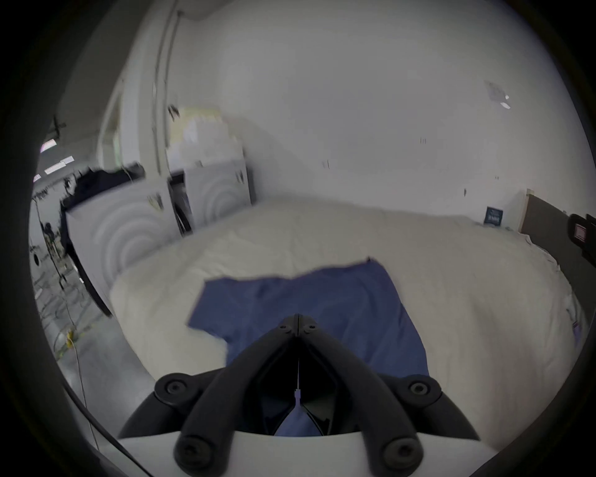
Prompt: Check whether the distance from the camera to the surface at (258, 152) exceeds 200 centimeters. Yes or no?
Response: No.

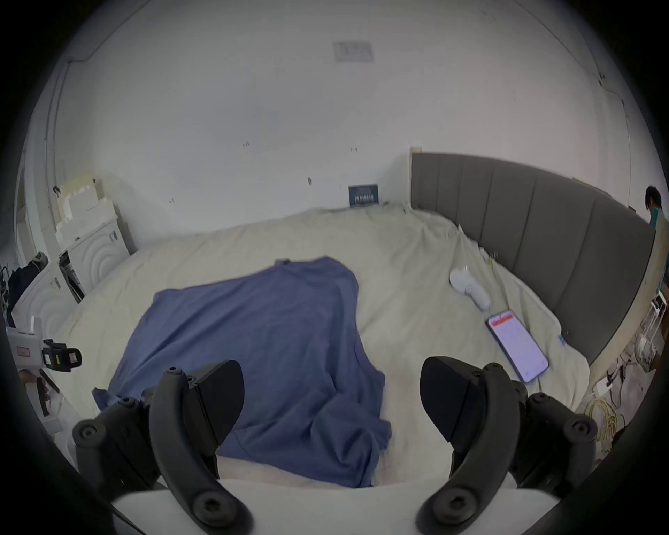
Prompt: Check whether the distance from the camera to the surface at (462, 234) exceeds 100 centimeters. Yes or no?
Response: No.

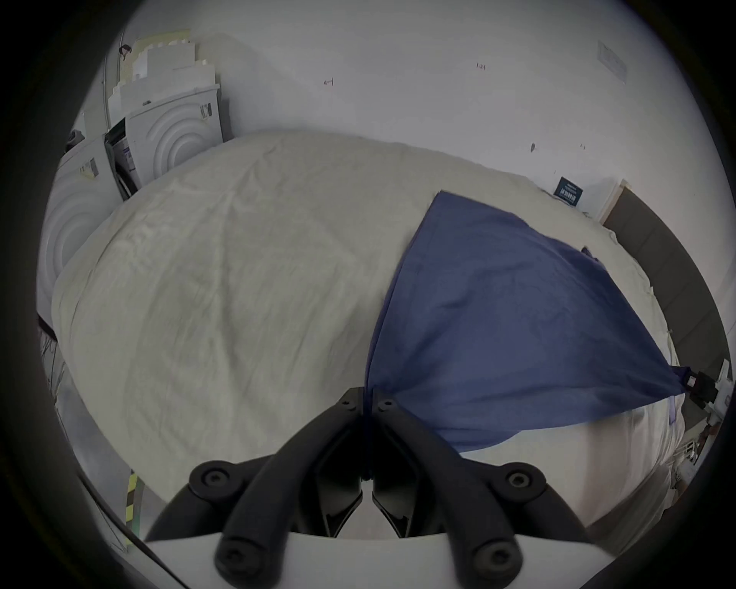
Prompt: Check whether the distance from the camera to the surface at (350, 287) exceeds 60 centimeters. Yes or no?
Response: No.

